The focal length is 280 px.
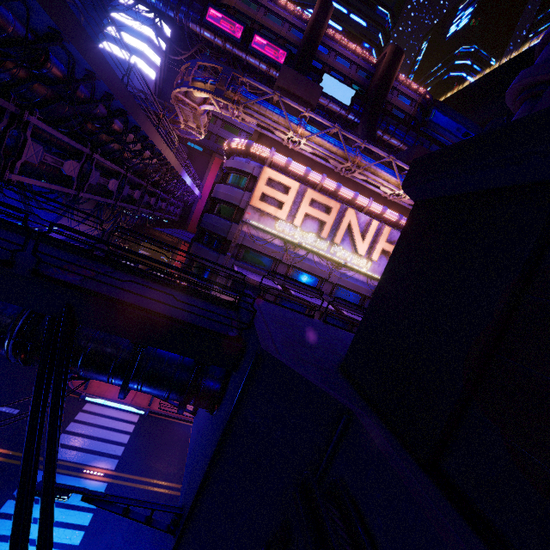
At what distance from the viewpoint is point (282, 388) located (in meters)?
5.23

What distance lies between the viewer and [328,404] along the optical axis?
4730 millimetres

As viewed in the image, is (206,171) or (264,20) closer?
(206,171)

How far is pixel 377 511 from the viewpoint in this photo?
133 inches

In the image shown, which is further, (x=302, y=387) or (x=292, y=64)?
(x=292, y=64)

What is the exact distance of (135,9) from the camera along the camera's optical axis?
4431 cm

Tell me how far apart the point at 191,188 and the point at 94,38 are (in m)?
42.1

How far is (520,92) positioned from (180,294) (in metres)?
12.3

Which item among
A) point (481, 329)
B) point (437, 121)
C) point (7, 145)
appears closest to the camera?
point (481, 329)

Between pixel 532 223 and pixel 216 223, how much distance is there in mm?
23085

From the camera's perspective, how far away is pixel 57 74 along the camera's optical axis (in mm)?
9117

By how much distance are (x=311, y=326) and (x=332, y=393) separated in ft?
17.5

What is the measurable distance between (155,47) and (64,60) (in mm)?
50332

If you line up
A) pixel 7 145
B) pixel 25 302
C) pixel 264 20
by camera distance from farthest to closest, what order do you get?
pixel 264 20 → pixel 7 145 → pixel 25 302

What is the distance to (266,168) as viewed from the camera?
22.6 metres

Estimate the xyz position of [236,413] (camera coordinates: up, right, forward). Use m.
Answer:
(-2.86, -0.79, 5.68)

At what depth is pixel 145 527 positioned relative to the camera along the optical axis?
1403 centimetres

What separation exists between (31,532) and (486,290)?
63.9 ft

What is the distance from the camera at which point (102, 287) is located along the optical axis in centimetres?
736

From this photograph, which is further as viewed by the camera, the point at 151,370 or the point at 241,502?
the point at 151,370

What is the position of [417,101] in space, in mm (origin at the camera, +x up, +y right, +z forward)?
(36089, 29641, 57312)

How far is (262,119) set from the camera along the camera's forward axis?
19.8 m

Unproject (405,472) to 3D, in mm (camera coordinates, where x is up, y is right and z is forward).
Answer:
(-2464, 1627, 3436)
